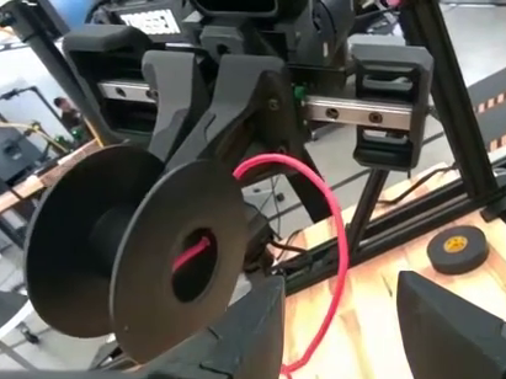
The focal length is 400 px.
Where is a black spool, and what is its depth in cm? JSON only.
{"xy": [147, 263], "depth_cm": 11.0}
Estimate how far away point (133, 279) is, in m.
0.107
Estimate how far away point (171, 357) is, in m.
0.063
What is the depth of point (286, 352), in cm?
54.5
